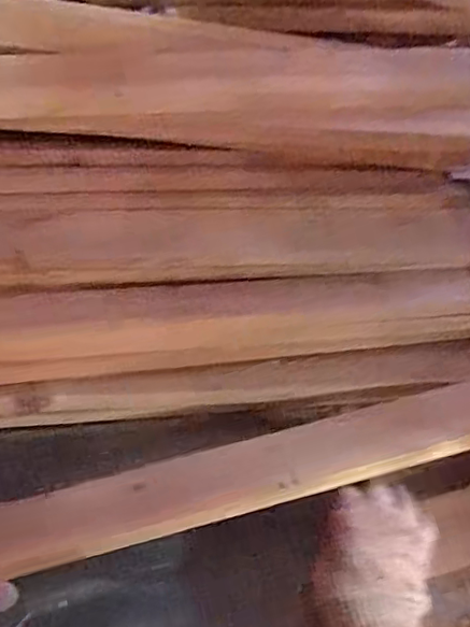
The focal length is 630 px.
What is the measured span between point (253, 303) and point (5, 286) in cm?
21.6

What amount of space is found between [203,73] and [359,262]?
0.211m

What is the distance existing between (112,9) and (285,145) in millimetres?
204

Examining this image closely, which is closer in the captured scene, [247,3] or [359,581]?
[359,581]

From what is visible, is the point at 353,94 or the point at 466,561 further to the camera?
the point at 353,94

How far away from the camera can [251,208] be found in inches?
23.35

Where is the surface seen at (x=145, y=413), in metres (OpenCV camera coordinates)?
(-0.080, 0.091, 0.559)

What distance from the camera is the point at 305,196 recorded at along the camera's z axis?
59.8 cm

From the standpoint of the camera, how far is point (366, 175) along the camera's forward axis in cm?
60.0

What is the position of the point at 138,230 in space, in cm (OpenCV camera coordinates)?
(-8.5, -6.9, 57.9)

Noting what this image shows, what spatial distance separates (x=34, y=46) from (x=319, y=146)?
0.263 m

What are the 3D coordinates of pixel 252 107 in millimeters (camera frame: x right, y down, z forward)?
(16, -174, 582)

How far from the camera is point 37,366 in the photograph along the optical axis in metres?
0.532

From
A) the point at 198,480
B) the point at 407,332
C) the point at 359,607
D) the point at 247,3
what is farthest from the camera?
the point at 247,3

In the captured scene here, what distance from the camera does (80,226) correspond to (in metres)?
0.575

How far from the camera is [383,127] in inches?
23.17

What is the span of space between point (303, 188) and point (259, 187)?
0.133 ft

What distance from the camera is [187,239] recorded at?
583mm

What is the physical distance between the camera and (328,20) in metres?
0.666

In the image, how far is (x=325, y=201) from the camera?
1.961 ft

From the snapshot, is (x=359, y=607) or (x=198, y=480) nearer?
(x=359, y=607)

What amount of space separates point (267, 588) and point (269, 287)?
26.4cm

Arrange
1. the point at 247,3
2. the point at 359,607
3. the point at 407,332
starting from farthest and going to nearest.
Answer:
the point at 247,3, the point at 407,332, the point at 359,607
